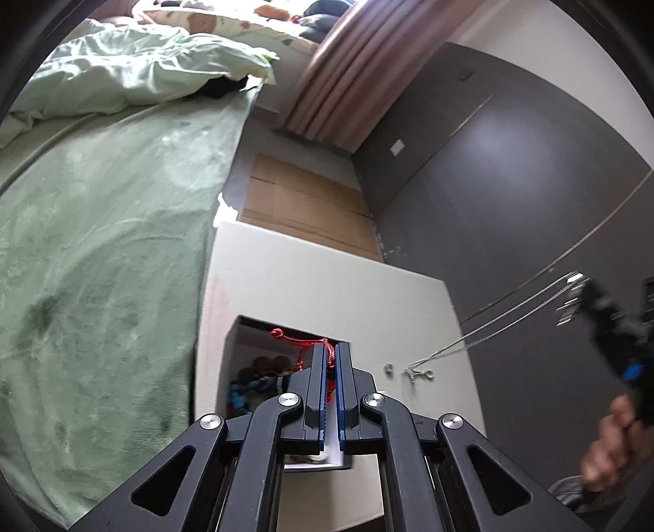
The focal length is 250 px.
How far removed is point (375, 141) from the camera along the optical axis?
1410 mm

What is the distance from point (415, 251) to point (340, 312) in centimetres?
81.2

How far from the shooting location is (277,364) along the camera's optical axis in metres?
0.211

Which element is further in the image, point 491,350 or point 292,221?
point 292,221

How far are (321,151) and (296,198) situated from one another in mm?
637

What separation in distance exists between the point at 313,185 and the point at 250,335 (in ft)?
3.847

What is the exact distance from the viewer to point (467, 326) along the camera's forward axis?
745mm

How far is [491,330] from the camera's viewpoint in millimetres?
660

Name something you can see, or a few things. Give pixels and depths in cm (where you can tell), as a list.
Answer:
- small silver ring [388, 369]
- dark grey wall [511, 183]: 64.5 cm
- red cord bracelet [301, 342]
- silver chain [491, 327]
- open black box [239, 331]

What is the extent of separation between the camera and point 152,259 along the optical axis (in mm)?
212

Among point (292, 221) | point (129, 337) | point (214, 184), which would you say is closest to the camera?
point (129, 337)

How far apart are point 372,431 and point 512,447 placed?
801mm

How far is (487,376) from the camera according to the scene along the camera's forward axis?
63.4 centimetres

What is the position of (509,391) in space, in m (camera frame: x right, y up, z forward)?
(0.537, -0.317, 0.553)

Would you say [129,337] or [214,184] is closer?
[129,337]

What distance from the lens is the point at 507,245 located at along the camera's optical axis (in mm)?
655

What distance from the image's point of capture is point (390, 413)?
0.069 metres

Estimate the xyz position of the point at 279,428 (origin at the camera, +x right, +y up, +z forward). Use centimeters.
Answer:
(-1.5, -4.3, 6.5)
